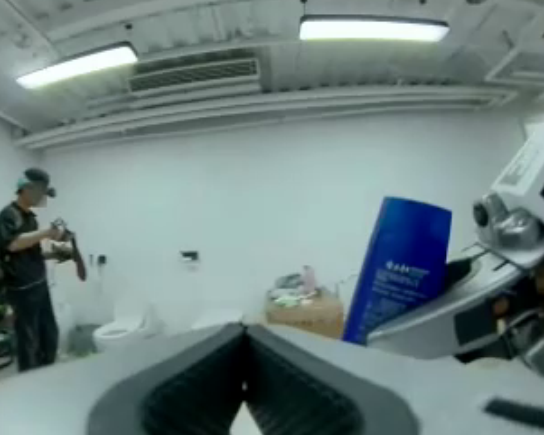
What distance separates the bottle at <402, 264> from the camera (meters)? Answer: Roughly 0.17 m.
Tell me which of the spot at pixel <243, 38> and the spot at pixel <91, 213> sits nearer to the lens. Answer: It looks like the spot at pixel <243, 38> is nearer.
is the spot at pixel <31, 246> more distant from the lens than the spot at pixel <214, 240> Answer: No
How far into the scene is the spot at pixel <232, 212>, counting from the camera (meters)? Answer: Roughly 2.85 m.
